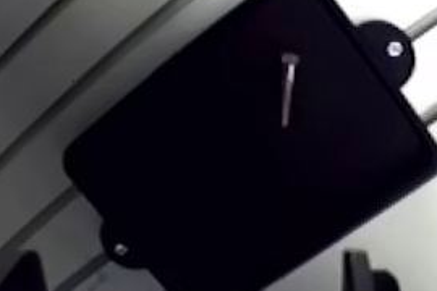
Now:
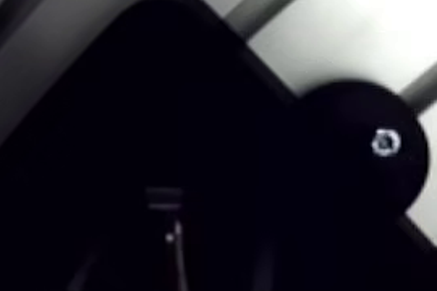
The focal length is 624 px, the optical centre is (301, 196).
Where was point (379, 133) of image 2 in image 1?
[392, 44]
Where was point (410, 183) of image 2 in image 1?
[404, 71]
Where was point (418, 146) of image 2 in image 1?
[410, 53]
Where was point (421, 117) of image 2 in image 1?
[413, 43]
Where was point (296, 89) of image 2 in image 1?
[354, 22]
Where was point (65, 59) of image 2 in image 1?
out of view
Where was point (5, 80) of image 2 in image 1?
[212, 0]
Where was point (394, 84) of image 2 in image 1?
[401, 25]
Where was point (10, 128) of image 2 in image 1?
[209, 25]
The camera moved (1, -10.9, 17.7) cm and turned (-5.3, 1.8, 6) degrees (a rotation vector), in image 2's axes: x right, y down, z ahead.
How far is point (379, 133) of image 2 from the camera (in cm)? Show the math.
Same point in image 1: (392, 44)
Lens distortion: too large to triangulate
Estimated depth ≈ 17.1 cm
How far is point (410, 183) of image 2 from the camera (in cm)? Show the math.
Same point in image 1: (404, 71)
Lens distortion: small
Corrected for the turn = (404, 71) rotated by (5.3, -1.8, -6) degrees = (369, 1)
Shift in y = 1 − 183 = -182 px
Pixels from centre = 1 − 196 = -195 px
Depth = (focal length × move down − pixels from centre × move ahead) ÷ shift = (624 × (-10.9) − (-195) × 17.7) ÷ (-182) = (-6801.6 − (-3451.5)) ÷ (-182) = -3350.1 ÷ (-182) = 18.4 cm
